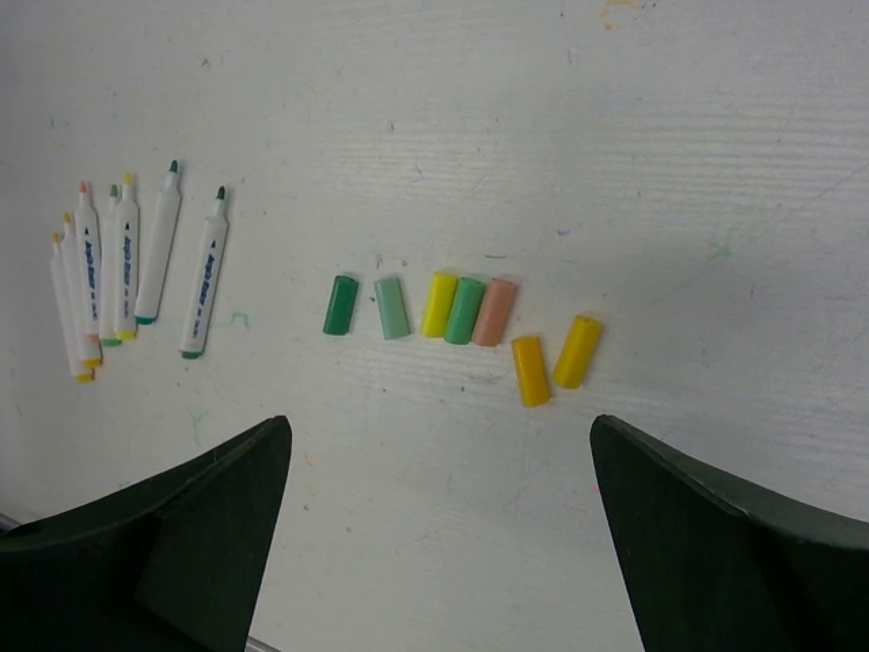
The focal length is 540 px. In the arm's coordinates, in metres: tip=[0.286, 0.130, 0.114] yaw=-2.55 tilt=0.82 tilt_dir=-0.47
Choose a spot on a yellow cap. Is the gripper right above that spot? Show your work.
Yellow cap: pixel (584, 336)
Spot straight below the gripper: (548, 336)
Gap right in the picture ≈ 0.018 m
Gap up in the picture ≈ 0.004 m
Picture right, in the arm's axes = (cos(yaw), sin(yaw)) = (cos(-2.55), sin(-2.55)) = (-0.830, -0.558)
Picture up, in the arm's axes = (-sin(yaw), cos(yaw)) = (0.558, -0.830)
Move = gap right × picture right + gap up × picture up = 0.018 × (-0.830, -0.558) + 0.004 × (0.558, -0.830) = (-0.013, -0.013) m
Target = tip + move = (0.286, 0.130) + (-0.013, -0.013) = (0.273, 0.117) m
Length of the move = √((-0.013)² + (-0.013)²) = 0.018 m
Lined up (within 0.02 m)? 0.018 < 0.02, so yes
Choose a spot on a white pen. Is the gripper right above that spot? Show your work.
White pen: pixel (209, 258)
Spot straight below the gripper: (548, 336)
Gap right in the picture ≈ -0.203 m
Gap up in the picture ≈ 0.031 m
Picture right, in the arm's axes = (cos(yaw), sin(yaw)) = (cos(-2.55), sin(-2.55)) = (-0.830, -0.558)
Picture up, in the arm's axes = (-sin(yaw), cos(yaw)) = (0.558, -0.830)
Move = gap right × picture right + gap up × picture up = -0.203 × (-0.830, -0.558) + 0.031 × (0.558, -0.830) = (0.186, 0.088) m
Target = tip + move = (0.286, 0.130) + (0.186, 0.088) = (0.472, 0.218) m
Length of the move = √(0.186² + 0.088²) = 0.206 m
Lined up (within 0.02 m)? 0.206 ≥ 0.02, so no
